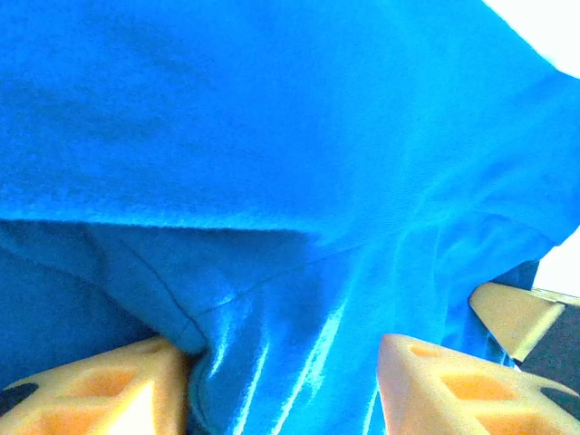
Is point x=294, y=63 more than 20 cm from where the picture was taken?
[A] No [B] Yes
A
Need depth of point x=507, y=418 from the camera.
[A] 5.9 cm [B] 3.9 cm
A
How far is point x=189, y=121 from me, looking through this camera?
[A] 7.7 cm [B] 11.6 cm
A
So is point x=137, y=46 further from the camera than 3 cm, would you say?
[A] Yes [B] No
A
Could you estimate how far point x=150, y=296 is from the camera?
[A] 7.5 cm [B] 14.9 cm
A
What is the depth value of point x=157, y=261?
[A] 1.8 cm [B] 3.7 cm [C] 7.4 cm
C
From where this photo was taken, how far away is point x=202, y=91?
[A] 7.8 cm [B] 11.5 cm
A
